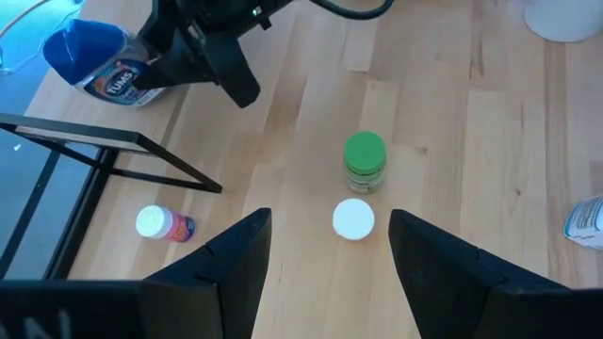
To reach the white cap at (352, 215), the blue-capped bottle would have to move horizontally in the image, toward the right.
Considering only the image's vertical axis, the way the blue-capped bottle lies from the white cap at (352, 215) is up.
